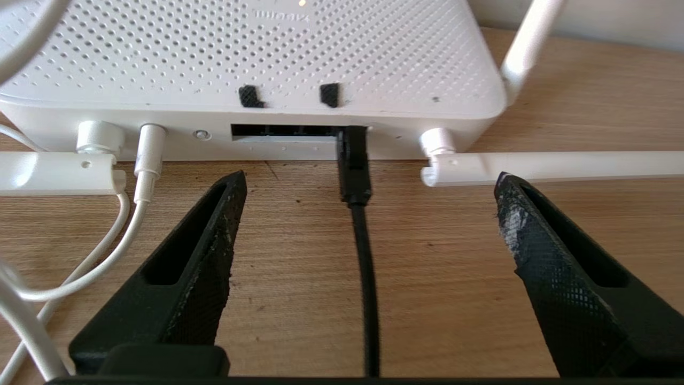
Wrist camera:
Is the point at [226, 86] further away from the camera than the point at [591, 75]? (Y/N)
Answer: N
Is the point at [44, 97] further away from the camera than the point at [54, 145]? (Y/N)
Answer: N
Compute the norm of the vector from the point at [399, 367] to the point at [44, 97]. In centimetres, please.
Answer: 15.7
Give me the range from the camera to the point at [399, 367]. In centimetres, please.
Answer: 12.8
